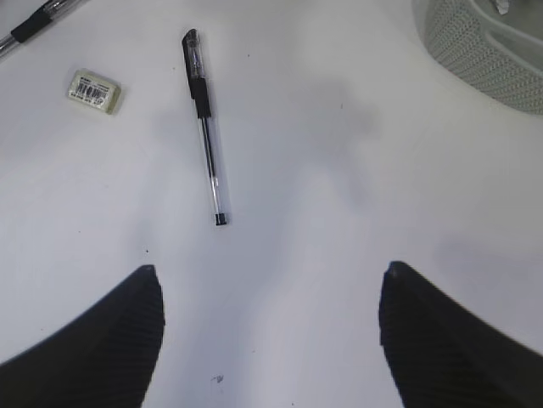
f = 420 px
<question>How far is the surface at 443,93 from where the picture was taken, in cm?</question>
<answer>33.1 cm</answer>
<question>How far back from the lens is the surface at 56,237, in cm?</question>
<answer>31.5 cm</answer>
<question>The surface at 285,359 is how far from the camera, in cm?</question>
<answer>31.2 cm</answer>
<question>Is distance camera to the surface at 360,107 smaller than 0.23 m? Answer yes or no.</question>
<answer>no</answer>
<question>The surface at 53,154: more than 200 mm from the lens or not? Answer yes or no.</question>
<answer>yes</answer>
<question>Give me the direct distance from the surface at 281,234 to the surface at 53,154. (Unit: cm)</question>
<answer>18.5 cm</answer>
